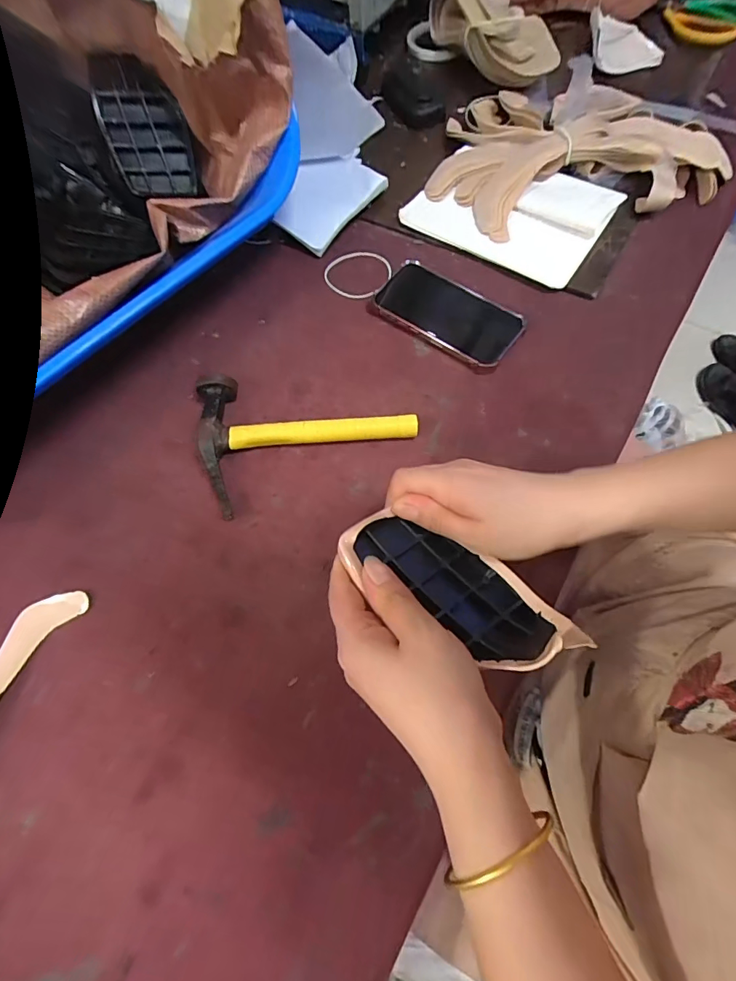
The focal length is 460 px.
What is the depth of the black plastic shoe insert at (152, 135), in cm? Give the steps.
Edges: (114, 53), (170, 198)
True span ≈ 16.1 cm
Span in the image = √((170 − 114)² + (198 − 53)²) = 155 px
Depth = focal length × true span ÷ span in the image = 460 × 16.1 ÷ 155 = 47.8 cm
